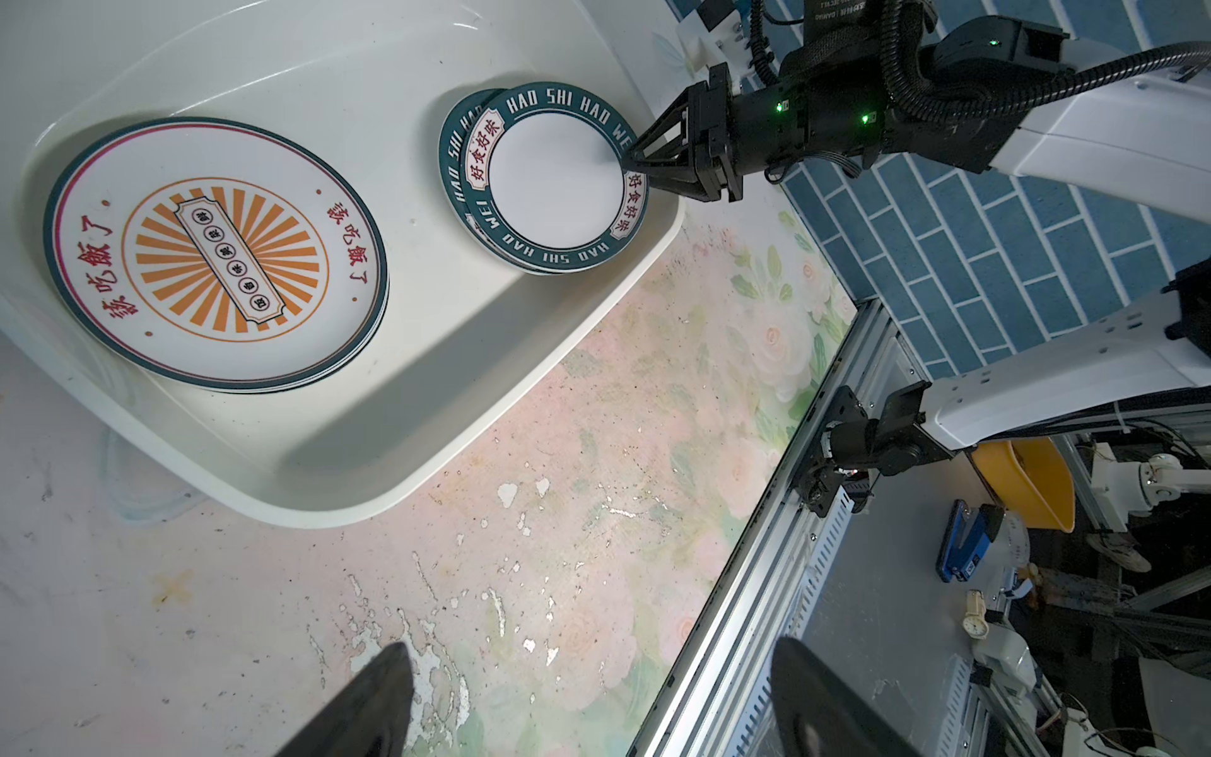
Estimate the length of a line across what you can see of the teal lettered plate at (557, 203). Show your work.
Physical span ≈ 17.6 cm
Opposite edges: (526, 84), (577, 270)
Span in the image = √((577 − 526)² + (270 − 84)²) = 193 px
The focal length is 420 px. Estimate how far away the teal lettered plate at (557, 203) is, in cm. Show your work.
Depth = focal length × physical span ÷ span in the image = 420 × 17.6 ÷ 193 = 38.3 cm
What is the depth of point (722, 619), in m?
0.48
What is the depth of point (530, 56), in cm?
44.6
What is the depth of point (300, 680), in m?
0.30
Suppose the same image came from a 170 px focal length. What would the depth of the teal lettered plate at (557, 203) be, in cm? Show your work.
Depth = focal length × physical span ÷ span in the image = 170 × 17.6 ÷ 193 = 15.5 cm
